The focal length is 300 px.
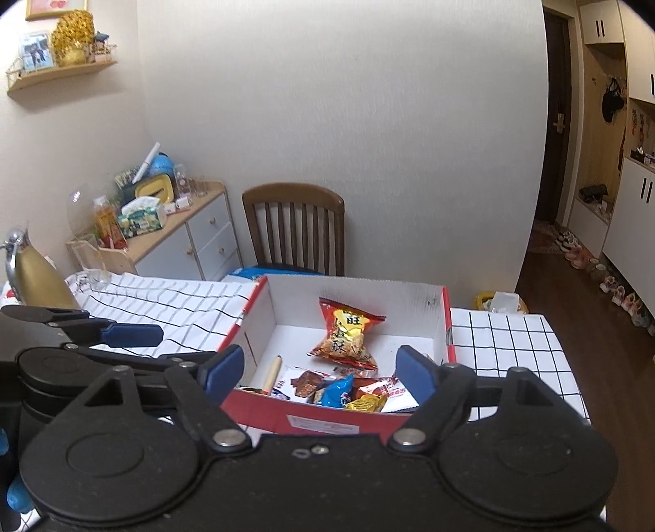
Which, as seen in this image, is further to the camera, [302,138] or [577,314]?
[577,314]

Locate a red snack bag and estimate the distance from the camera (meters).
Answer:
(346, 337), 0.421 meters

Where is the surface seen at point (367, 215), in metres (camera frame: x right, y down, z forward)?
(0.178, -0.247, 1.153)

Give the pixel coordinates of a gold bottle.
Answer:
(35, 278)

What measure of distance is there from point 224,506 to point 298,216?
1193mm

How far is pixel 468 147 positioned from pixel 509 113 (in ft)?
0.699

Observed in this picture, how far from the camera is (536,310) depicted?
1.510 metres

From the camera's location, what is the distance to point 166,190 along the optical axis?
1.022 m

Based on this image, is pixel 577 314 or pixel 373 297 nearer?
pixel 373 297

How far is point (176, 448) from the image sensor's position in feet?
0.160

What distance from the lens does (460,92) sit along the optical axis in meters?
0.806

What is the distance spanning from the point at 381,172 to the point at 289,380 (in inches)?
34.49

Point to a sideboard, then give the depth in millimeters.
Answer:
[179,242], 935 millimeters

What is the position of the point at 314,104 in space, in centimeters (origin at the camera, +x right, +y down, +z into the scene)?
(-2.3, -61.4, 94.3)

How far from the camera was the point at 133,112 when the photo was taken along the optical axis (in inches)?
37.83

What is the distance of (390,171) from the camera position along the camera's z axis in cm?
103.5

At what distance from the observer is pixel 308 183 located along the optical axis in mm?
1126

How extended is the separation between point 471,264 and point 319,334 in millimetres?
937

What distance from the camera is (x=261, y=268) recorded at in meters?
1.287

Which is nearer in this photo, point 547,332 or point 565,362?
point 565,362
